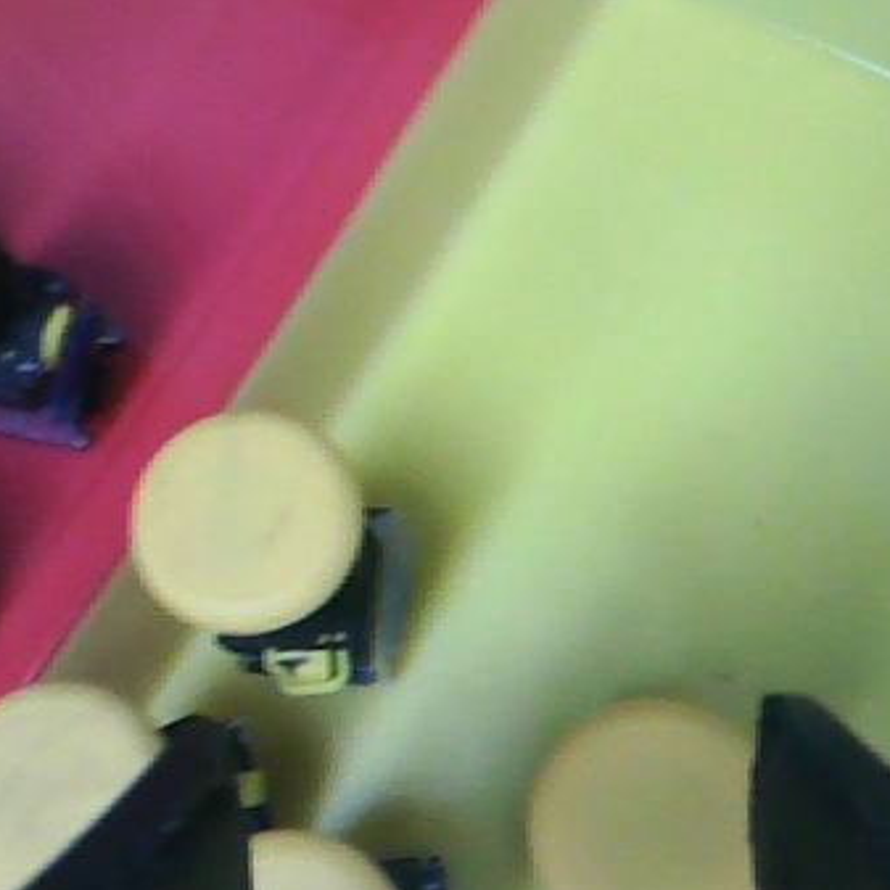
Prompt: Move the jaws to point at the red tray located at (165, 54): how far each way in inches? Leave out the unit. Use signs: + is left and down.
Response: [+3.4, -1.9]

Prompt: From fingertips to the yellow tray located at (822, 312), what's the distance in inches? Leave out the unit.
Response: 7.9

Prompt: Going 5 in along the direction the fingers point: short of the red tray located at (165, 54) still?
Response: yes

